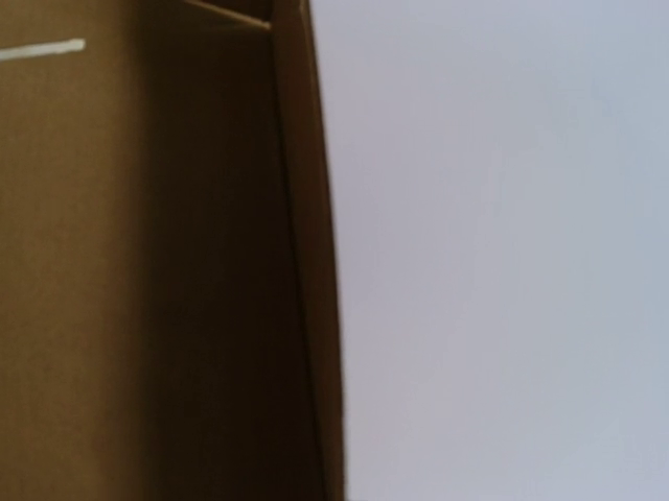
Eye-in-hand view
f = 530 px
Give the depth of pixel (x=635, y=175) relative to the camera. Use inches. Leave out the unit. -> 19
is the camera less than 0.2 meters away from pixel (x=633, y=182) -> Nope.
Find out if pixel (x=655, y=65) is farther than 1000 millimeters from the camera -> Nope.
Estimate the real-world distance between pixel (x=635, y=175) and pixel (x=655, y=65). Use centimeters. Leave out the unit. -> 15
